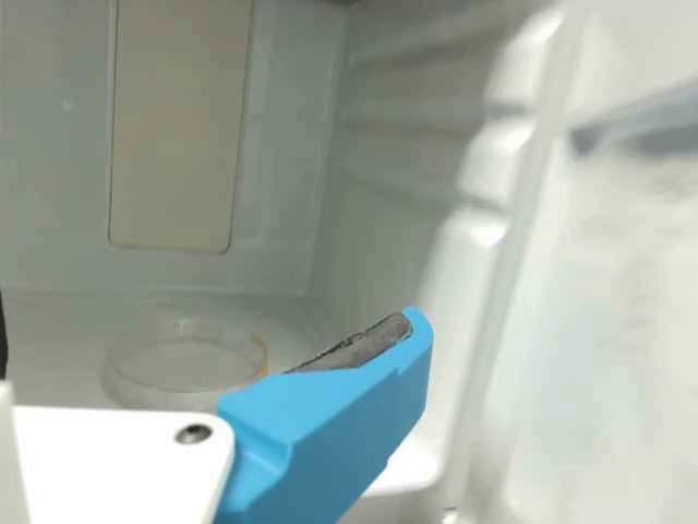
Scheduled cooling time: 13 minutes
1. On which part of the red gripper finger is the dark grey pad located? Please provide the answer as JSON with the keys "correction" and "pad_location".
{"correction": "The gripper finger is blue, not red.", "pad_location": "along the upper edge near the tip"}
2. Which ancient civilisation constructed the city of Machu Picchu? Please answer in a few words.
The Inca civilisation
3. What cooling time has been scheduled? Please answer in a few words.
13 minutes
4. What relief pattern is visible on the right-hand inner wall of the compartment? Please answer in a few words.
Raised horizontal ridges
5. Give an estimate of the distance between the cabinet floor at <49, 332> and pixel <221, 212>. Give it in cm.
Approximately 16.2 centimeters.
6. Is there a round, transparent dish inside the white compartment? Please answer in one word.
Yes
